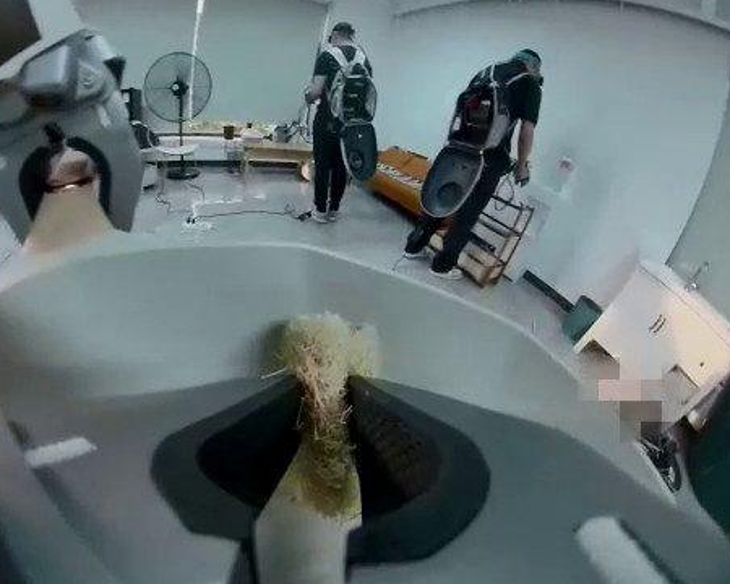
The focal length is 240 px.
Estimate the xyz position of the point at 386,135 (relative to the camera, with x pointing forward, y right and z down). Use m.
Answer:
(3.350, 0.406, -2.410)

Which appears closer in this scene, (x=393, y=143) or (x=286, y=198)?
(x=286, y=198)

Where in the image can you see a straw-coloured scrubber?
[326, 343]

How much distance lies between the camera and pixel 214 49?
1.854 metres

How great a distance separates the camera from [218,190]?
2218 millimetres

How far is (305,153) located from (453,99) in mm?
2003

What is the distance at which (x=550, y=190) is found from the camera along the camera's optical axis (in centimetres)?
175.3

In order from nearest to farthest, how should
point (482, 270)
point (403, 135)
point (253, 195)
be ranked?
1. point (482, 270)
2. point (253, 195)
3. point (403, 135)

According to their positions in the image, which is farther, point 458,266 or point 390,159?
point 390,159

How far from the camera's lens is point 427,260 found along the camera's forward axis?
80.79 inches

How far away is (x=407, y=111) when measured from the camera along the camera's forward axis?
2882 mm

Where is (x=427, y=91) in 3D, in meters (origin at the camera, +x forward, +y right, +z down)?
(2.544, 0.906, -2.545)

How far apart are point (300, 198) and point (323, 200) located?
2.015 feet

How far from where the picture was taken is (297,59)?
2493 mm

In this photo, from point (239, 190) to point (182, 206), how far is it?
28.63 inches

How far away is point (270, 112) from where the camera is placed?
2.876 m

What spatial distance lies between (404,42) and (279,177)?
8.987 feet

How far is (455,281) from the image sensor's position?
1894 mm
